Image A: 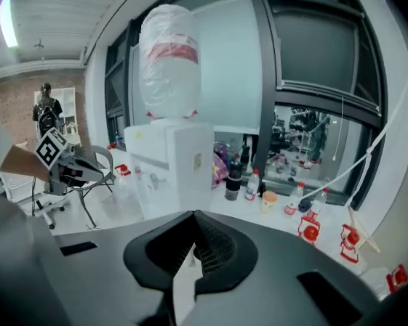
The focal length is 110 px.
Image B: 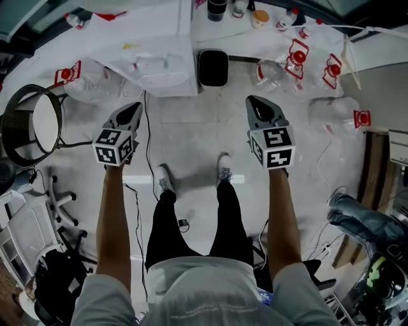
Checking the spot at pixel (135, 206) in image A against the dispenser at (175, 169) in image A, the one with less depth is the dispenser at (175, 169) in image A.
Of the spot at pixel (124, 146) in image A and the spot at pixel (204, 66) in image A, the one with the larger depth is the spot at pixel (124, 146) in image A.
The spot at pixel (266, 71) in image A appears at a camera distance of 50.0 cm.
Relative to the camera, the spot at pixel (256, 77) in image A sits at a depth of 60.0 cm.
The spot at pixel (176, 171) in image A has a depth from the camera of 31.4 cm.
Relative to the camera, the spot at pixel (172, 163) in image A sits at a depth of 30.5 cm.
